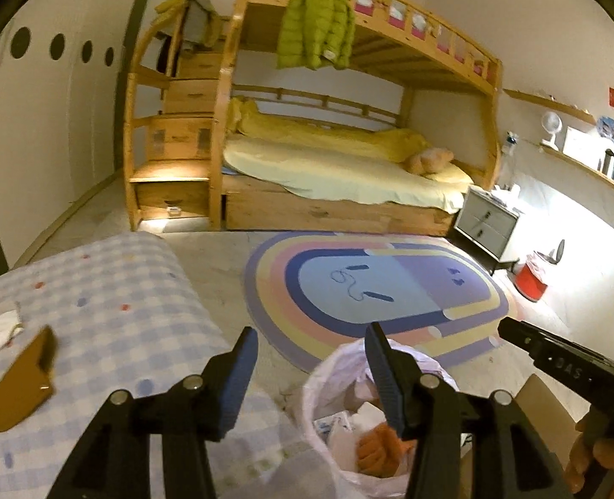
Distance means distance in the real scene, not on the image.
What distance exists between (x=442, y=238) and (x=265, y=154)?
1.28 meters

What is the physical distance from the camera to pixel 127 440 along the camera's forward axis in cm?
4.4

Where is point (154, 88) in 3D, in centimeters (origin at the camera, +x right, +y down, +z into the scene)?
(-141.9, -153.9, 178.5)

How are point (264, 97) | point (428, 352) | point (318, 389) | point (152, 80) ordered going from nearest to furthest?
point (318, 389)
point (428, 352)
point (152, 80)
point (264, 97)

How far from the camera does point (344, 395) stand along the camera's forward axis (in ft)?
1.40

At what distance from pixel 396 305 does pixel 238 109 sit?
163.4 centimetres

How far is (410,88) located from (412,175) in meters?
1.50

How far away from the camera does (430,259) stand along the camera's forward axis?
1.34m

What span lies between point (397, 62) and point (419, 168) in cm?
95.0

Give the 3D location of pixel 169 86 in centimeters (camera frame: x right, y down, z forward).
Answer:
(-92.1, -112.1, 133.3)

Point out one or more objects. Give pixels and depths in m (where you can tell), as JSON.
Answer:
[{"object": "brown cardboard scrap", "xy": [20, 388]}, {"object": "checked tablecloth", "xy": [113, 314], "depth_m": 0.191}]

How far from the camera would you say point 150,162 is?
1.22 metres

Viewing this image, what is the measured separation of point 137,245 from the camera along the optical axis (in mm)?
300

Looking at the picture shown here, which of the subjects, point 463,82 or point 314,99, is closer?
point 463,82

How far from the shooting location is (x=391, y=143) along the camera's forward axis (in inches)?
91.97

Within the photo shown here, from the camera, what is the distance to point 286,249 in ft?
3.88

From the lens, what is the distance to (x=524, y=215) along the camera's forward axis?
3.771ft

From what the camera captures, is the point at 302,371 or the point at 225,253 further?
the point at 225,253
